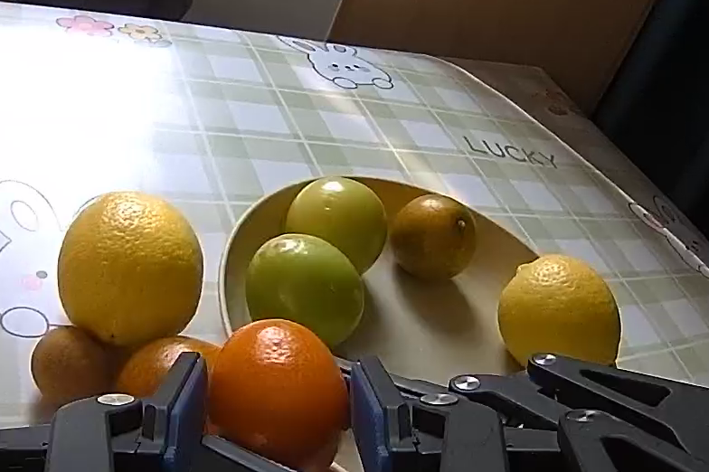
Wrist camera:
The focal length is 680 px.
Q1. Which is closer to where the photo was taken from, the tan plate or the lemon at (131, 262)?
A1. The lemon

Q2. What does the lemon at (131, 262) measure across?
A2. Approx. 0.050 m

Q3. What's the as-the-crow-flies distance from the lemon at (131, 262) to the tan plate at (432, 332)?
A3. Approx. 0.149 m

